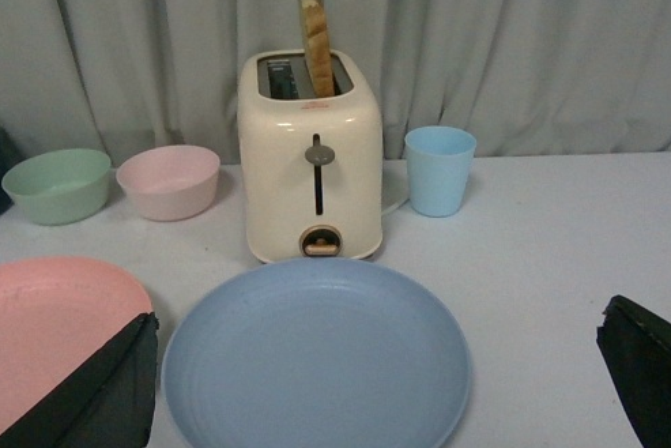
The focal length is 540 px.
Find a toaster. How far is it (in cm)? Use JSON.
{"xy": [311, 150], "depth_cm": 44.1}
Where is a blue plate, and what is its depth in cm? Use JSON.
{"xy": [317, 372], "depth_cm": 41.5}
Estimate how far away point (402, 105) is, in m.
0.675
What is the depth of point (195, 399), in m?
0.389
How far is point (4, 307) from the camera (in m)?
0.482
